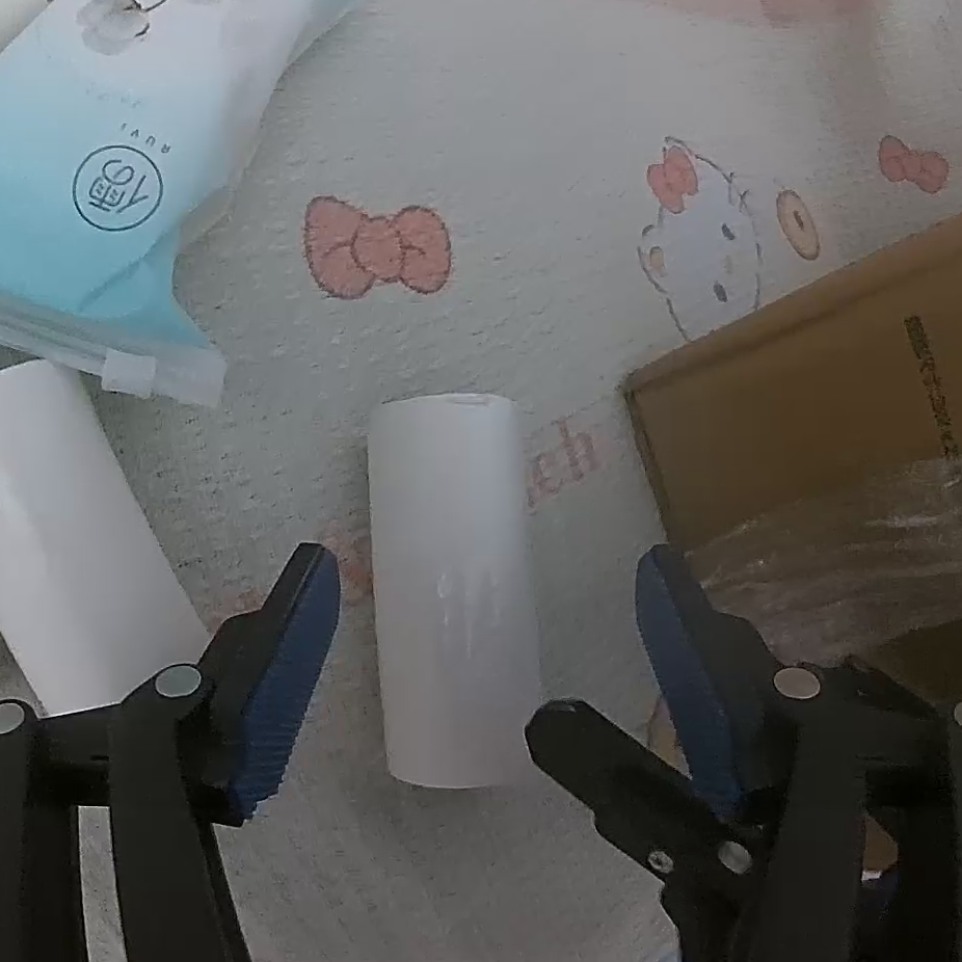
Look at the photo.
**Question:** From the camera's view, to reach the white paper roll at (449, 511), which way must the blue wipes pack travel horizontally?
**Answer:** right

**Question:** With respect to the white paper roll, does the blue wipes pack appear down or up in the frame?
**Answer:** up

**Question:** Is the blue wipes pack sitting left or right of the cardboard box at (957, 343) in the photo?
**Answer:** left

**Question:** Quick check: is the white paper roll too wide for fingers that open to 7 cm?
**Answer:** no

